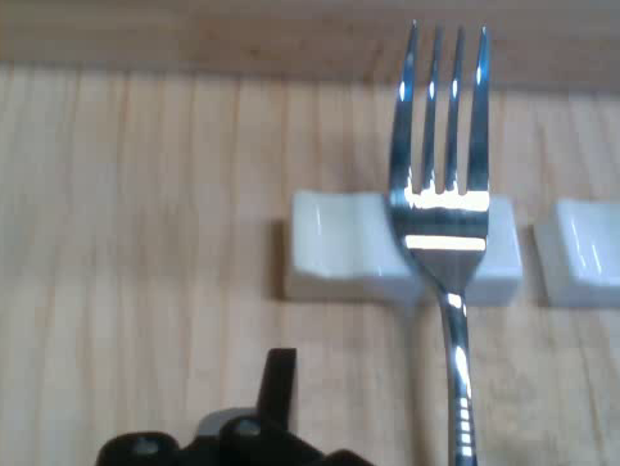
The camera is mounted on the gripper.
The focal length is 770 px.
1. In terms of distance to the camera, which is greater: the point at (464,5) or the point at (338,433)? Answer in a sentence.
The point at (464,5) is further away.
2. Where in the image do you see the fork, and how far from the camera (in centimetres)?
(448,212), 25 cm
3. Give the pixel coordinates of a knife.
This photo doesn't show any knife.
